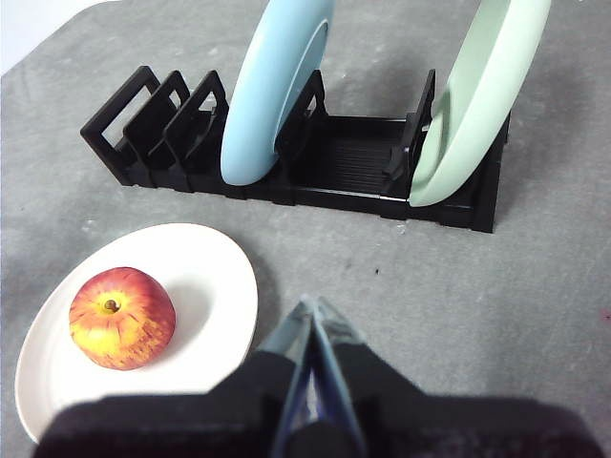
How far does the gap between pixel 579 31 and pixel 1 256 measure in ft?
2.23

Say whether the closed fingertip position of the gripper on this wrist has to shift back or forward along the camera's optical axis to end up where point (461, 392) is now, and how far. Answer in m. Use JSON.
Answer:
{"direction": "forward", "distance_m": 0.144}

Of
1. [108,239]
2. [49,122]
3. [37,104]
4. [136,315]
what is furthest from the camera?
[37,104]

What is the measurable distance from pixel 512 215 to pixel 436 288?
0.299ft

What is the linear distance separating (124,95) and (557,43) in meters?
0.47

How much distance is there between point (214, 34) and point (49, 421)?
57.8 cm

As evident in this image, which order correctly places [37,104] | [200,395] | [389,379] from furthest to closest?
[37,104]
[389,379]
[200,395]

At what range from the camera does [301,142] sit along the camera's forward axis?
0.43m

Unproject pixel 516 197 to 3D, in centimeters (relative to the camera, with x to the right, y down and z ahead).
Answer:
(17.0, -2.6, 36.0)

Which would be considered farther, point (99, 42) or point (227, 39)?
point (99, 42)

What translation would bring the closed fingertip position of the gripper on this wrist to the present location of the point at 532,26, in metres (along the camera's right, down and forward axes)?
(0.112, -0.129, 0.087)

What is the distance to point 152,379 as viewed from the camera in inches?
13.07

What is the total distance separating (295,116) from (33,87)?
579 mm

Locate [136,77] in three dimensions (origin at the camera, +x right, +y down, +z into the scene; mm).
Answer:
(-198, -169, 487)

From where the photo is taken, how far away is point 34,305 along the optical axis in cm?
41.4

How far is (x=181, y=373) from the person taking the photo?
0.33m

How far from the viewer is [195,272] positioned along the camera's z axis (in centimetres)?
38.5

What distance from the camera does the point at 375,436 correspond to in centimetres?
6.1

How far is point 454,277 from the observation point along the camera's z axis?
0.33 meters

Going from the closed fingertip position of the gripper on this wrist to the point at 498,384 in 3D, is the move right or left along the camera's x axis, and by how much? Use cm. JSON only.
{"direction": "right", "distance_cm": 11.9}

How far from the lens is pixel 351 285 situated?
346 millimetres

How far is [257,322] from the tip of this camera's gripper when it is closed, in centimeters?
22.5

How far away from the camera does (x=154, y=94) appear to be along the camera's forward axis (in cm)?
45.6

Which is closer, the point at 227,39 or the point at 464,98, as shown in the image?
the point at 464,98

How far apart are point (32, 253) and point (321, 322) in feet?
1.51

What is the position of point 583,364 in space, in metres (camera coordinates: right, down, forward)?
(0.170, 0.086, 0.271)

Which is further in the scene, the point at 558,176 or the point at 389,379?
the point at 558,176
